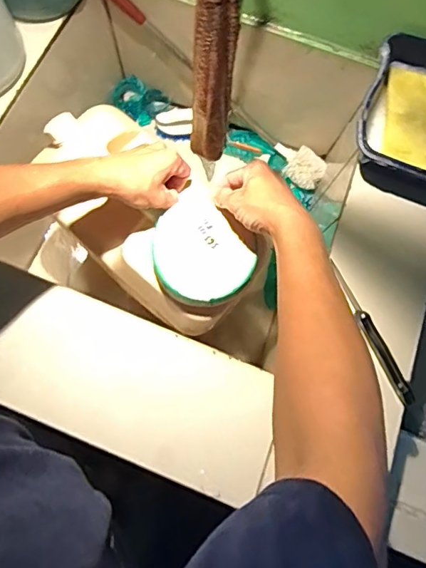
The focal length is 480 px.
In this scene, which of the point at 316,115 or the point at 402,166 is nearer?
the point at 402,166

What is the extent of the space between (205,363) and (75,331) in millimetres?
163

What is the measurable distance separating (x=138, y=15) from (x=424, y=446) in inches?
32.40

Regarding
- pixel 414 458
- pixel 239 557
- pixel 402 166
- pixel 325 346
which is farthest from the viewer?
pixel 414 458

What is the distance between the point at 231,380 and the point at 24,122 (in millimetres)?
818

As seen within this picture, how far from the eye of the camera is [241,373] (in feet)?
1.996

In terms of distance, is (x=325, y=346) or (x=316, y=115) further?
(x=316, y=115)

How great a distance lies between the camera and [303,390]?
1.173ft

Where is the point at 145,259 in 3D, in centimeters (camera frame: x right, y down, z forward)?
(-8.2, -3.8, 59.8)

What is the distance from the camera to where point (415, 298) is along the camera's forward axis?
2.083 feet

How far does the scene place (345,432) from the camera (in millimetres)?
318

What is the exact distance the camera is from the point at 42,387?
60.8cm

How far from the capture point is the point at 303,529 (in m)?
0.274

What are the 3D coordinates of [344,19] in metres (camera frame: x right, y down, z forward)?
(0.196, -0.389, 0.626)

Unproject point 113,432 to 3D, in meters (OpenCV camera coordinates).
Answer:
(-0.112, 0.155, 0.606)

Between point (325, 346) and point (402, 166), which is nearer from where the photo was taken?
point (325, 346)

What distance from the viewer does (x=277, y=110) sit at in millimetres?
1006

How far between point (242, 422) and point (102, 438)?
6.30 inches

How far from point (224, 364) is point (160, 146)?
27.1 cm

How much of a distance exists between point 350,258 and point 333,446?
1.215ft

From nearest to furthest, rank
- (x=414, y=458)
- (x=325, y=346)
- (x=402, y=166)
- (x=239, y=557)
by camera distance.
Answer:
1. (x=239, y=557)
2. (x=325, y=346)
3. (x=402, y=166)
4. (x=414, y=458)

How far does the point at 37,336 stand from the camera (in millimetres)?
612

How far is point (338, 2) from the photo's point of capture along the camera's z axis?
0.593m
